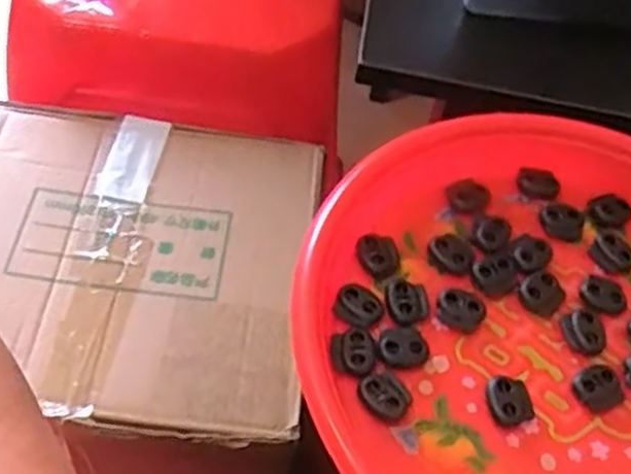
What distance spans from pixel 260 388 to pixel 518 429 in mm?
306

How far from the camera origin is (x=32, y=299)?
0.63 metres

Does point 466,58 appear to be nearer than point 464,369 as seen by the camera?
No

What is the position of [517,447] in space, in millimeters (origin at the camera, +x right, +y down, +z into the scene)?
(82, 85, 326)

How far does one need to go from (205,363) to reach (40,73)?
14.49 inches

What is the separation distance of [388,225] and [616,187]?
12.1cm

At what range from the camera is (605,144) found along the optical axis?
1.344 ft

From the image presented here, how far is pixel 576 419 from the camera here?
337 mm

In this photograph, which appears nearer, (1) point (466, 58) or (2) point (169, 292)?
(1) point (466, 58)

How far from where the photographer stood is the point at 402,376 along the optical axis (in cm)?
33.7

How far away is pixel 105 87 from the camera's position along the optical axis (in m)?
0.80

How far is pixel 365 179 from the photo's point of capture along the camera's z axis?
37.0 centimetres

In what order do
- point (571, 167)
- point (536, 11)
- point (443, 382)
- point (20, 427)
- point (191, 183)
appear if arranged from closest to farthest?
1. point (20, 427)
2. point (443, 382)
3. point (571, 167)
4. point (536, 11)
5. point (191, 183)

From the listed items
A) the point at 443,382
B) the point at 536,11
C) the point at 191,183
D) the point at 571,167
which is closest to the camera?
the point at 443,382

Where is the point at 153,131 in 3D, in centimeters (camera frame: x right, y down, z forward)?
(-14.6, -9.6, 73.5)

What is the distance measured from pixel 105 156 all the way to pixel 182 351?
0.20m

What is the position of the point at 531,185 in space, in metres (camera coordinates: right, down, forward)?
(0.109, -0.026, 0.407)

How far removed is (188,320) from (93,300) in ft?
0.26

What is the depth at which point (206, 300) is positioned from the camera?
0.65 metres

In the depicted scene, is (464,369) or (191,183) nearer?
(464,369)

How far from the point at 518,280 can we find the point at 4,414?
22.2 cm

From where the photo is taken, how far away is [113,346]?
618mm

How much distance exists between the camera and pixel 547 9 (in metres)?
0.50
